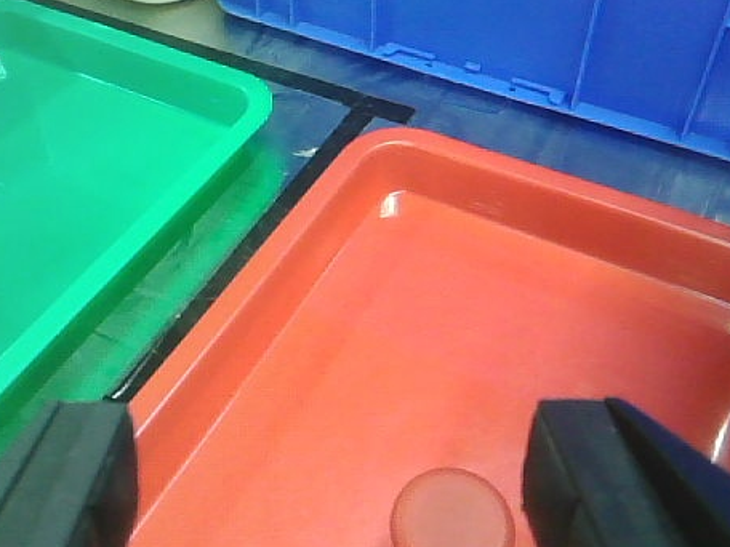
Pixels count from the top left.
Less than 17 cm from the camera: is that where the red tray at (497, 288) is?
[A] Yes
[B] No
B
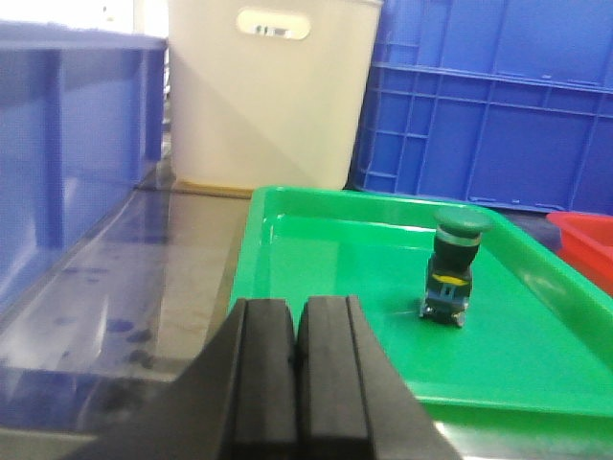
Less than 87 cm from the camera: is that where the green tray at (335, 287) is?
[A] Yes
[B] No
A
